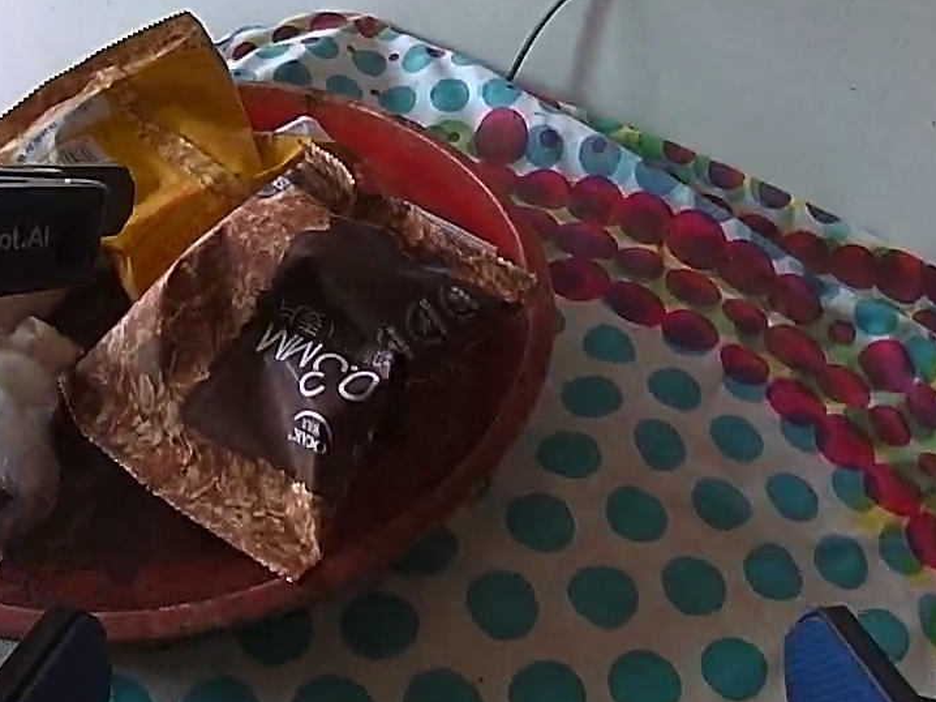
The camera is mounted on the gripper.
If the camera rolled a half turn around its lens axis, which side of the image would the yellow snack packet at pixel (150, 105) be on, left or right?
right

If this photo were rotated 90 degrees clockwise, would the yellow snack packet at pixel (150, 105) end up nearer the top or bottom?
top

